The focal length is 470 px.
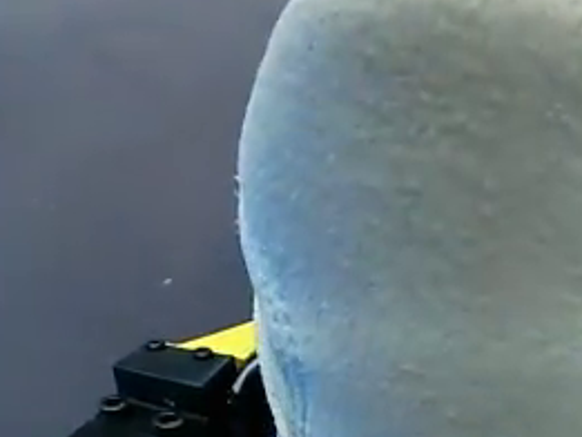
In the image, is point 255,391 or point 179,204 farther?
point 179,204

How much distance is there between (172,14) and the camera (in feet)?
1.156

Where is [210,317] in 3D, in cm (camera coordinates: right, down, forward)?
(-3.0, 3.4, 16.2)

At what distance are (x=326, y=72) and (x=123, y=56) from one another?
286mm

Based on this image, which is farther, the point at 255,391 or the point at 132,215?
the point at 132,215

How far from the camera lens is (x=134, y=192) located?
0.204 metres

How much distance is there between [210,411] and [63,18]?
368mm

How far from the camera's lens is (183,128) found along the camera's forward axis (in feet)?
0.792

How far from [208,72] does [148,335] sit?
183mm

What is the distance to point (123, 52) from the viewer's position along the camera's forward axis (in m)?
0.300

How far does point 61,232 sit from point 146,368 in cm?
12.3

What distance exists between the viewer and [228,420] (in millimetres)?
86

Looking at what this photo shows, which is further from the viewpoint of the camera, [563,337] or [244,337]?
[244,337]

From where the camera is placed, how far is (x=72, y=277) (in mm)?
169

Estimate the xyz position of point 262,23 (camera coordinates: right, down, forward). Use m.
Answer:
(-0.029, -0.148, 0.347)

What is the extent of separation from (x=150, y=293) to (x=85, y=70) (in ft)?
0.599

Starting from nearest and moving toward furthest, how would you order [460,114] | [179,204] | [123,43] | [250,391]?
[460,114] < [250,391] < [179,204] < [123,43]

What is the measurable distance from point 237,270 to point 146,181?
0.066m

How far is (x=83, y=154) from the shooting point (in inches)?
8.67

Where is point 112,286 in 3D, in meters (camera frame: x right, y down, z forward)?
(-0.069, 0.027, 0.168)

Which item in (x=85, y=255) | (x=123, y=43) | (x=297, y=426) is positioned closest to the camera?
(x=297, y=426)

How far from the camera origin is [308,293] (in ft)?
0.197

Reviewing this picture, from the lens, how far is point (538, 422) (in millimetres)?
51
